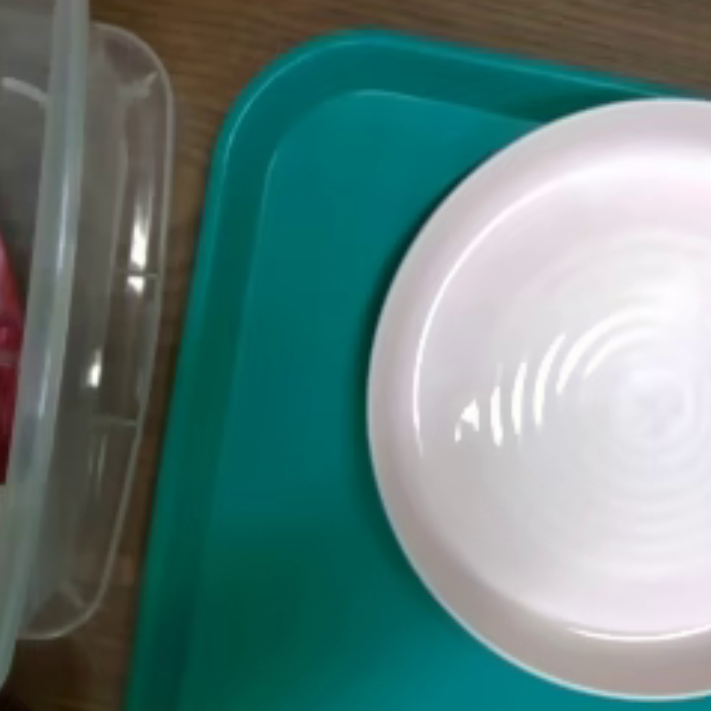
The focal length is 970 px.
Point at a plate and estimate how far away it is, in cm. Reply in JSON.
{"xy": [661, 376], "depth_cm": 31.6}
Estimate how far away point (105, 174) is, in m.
0.294
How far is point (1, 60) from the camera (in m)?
0.291
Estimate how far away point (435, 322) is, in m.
0.307
